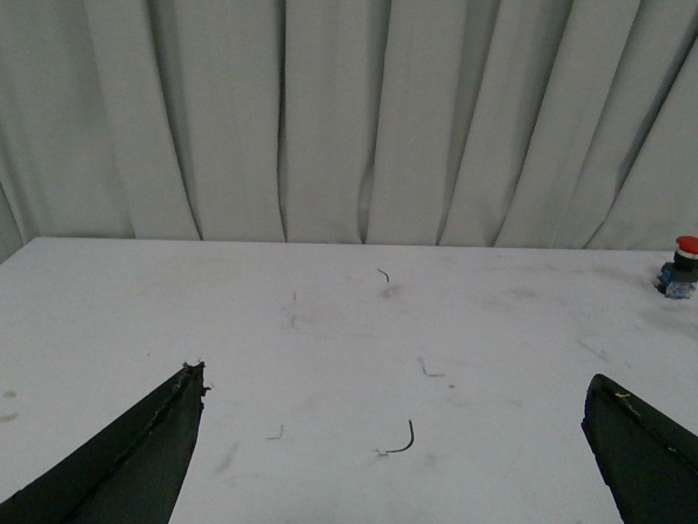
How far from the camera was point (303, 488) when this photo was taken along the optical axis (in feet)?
1.158

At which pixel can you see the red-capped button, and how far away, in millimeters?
(683, 264), 587 millimeters

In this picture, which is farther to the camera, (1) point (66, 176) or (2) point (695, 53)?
(1) point (66, 176)

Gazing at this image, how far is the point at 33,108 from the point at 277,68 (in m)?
0.305

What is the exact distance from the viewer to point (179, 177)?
62.2 cm

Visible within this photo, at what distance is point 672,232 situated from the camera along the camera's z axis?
693 mm

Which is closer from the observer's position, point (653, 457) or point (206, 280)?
point (653, 457)

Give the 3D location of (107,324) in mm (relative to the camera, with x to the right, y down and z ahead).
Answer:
(-269, 70, 517)

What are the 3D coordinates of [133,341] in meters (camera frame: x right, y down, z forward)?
(-0.230, 0.085, 0.496)

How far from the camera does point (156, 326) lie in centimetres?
51.8

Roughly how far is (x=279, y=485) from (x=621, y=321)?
446 millimetres

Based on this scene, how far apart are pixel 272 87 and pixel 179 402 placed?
1.741 feet

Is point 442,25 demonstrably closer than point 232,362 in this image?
No

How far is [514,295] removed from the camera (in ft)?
1.968

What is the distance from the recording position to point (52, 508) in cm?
6.0

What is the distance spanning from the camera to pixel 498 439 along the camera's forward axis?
40.1 centimetres

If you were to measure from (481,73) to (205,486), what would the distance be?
1.695 ft

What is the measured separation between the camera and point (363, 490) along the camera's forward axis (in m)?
0.353
